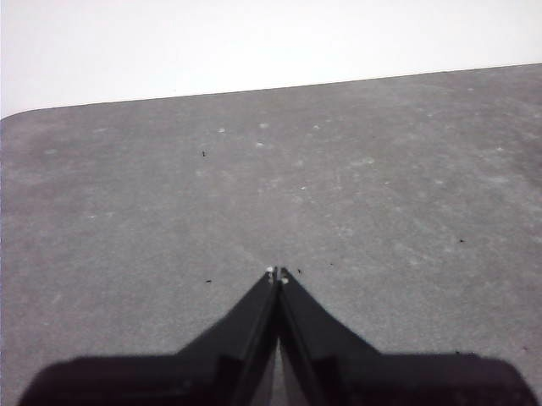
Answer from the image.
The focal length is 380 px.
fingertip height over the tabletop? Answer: 12.4cm.
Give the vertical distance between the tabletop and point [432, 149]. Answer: 0.0cm.
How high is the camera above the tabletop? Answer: 21.9cm.
